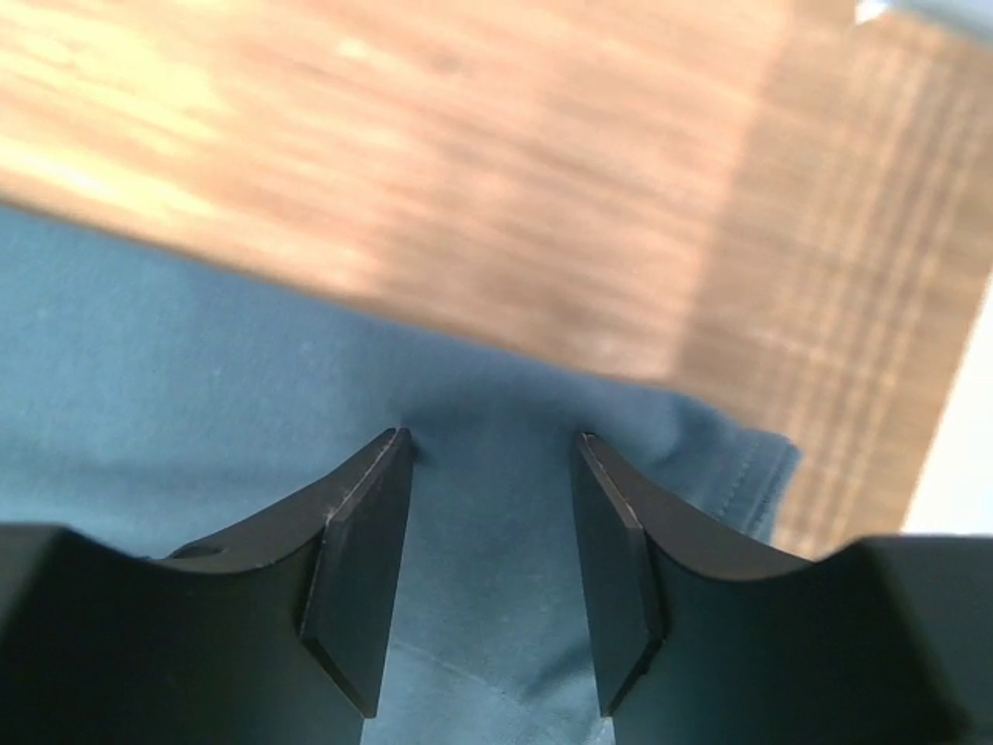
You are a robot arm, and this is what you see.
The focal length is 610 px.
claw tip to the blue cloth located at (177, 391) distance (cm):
7.7
